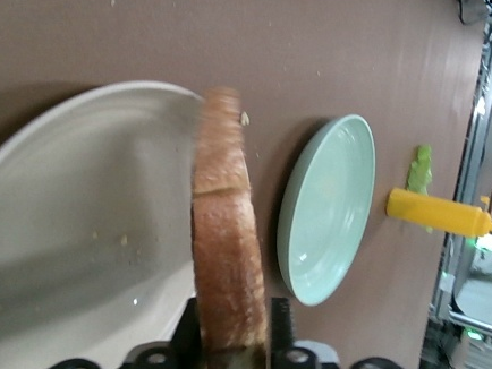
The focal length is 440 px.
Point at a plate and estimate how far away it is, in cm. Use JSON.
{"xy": [48, 245], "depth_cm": 20.5}
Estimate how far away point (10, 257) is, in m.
0.190
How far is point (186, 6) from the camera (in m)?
0.258
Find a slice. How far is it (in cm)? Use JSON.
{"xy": [225, 221], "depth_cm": 13.0}
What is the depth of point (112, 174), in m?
0.230
